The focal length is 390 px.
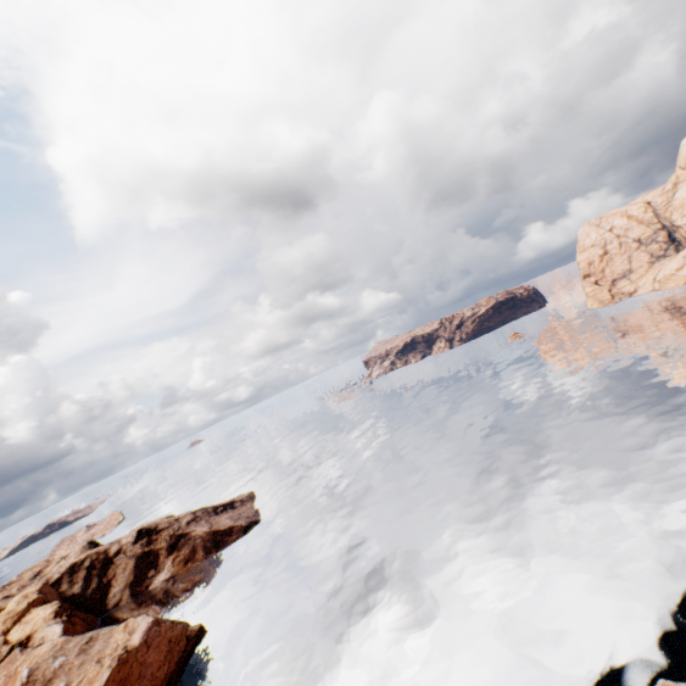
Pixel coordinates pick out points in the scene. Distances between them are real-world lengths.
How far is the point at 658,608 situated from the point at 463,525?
21052 millimetres

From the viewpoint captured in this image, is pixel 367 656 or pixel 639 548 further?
pixel 367 656

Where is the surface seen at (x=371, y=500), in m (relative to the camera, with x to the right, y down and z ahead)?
(4.73, 26.04, 64.25)

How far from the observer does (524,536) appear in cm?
3929

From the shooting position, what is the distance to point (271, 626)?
4423 centimetres

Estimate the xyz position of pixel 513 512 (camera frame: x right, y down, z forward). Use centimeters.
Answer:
(1943, 1934, 4395)

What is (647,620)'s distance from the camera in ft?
85.4

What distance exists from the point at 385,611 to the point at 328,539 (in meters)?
20.9

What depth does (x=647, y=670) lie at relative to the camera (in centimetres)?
2330

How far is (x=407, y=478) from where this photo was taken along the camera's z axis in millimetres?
66021

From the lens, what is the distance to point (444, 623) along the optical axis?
110 ft

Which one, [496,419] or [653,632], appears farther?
[496,419]

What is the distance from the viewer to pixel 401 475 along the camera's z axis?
68.2m

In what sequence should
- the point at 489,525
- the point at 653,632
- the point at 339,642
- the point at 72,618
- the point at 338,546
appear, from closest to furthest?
the point at 653,632 → the point at 339,642 → the point at 489,525 → the point at 338,546 → the point at 72,618

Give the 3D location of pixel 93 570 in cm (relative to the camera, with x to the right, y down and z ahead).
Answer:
(-4502, 4140, 7185)

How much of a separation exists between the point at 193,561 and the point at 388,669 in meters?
52.3

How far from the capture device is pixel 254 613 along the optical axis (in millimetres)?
48270

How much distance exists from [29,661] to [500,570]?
52.9 meters

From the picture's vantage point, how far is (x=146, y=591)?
70142 millimetres

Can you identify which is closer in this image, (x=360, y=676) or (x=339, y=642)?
(x=360, y=676)

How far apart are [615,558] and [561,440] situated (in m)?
24.6

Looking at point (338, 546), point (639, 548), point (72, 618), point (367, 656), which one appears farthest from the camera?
point (72, 618)

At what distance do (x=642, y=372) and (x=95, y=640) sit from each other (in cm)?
8455
